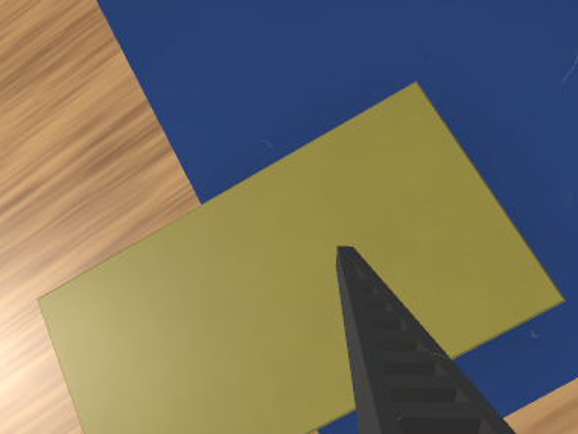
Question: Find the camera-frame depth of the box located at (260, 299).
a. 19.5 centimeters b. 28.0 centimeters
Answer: a

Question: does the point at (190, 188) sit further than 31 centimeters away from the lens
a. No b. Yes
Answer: a

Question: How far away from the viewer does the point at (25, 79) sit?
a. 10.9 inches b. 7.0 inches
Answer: a

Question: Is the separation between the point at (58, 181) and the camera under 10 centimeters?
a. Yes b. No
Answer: b

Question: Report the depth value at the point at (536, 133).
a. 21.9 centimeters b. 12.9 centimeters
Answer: a

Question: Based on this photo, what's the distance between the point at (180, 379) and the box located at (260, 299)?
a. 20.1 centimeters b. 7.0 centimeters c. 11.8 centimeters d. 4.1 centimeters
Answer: d

